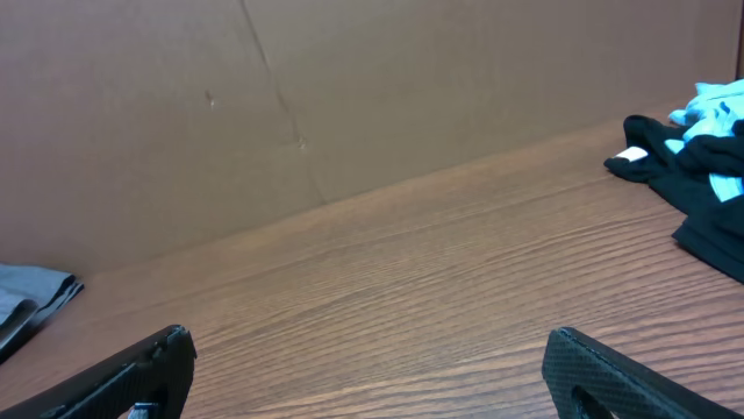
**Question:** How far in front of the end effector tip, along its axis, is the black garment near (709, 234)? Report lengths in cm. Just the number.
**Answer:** 20.1

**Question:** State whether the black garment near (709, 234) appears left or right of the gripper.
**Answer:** right

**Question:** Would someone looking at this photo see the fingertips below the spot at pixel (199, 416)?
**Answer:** no

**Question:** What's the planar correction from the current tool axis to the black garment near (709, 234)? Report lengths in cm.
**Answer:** right: 27.9, then down: 7.6

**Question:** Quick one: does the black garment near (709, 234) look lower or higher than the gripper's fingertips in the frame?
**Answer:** higher

